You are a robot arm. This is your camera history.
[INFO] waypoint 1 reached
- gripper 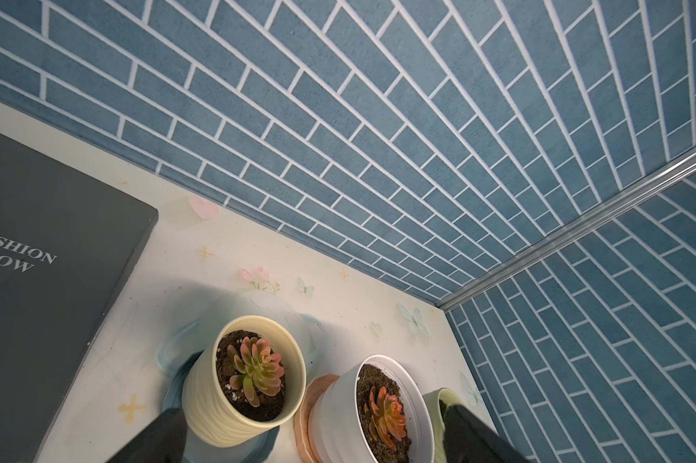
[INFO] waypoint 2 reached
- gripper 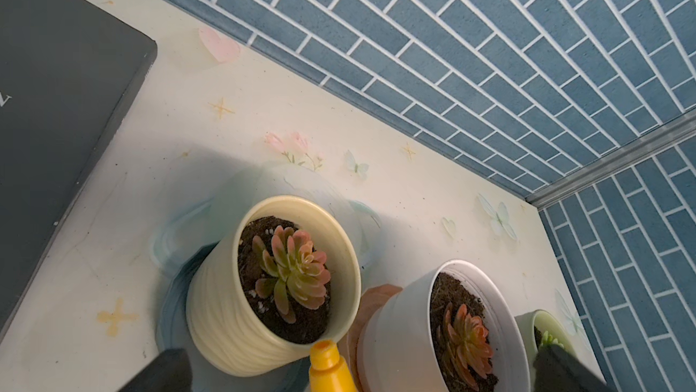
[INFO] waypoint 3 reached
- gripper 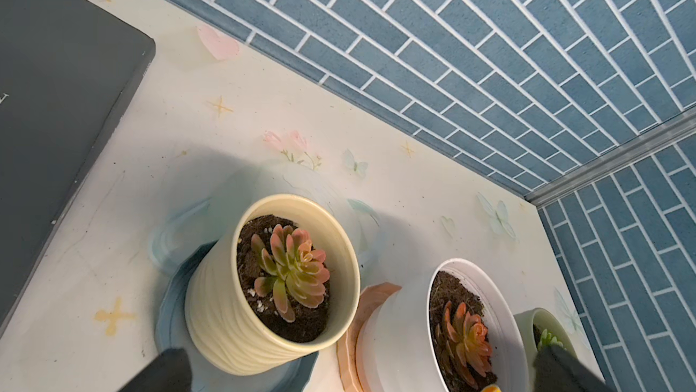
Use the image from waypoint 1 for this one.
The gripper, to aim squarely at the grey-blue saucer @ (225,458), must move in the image down.
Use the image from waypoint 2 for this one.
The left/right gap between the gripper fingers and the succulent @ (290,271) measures 5 centimetres left.
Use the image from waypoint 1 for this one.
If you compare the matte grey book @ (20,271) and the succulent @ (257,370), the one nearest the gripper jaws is the succulent.
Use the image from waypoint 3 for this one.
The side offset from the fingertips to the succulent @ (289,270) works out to 5 centimetres left.
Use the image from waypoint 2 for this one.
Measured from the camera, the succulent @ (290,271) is 25 centimetres away.
